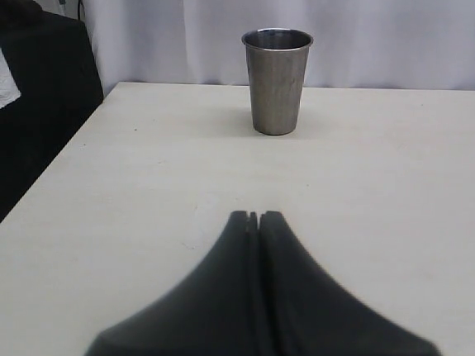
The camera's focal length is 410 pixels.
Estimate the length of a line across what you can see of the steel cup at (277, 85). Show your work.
True span ~ 14.7 cm
Edges: (277, 28), (277, 135)
Span in pixels = 135 - 28 = 107 px
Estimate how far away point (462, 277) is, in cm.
35.0
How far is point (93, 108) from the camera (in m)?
0.599
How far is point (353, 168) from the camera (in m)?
0.489
